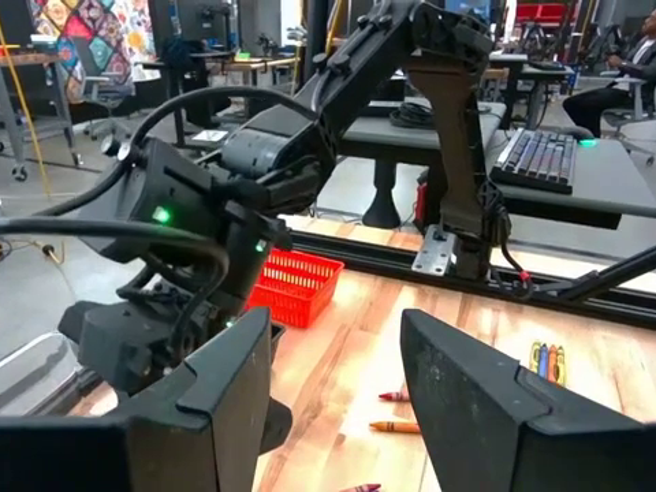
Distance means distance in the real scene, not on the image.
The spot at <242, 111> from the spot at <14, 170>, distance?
2.44 m
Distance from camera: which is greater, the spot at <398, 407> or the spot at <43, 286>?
The spot at <43, 286>
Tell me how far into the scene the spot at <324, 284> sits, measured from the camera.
0.60 m
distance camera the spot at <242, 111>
5.14 m
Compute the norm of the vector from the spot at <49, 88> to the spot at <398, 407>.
4.73 m
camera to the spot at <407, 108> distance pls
1.10 m
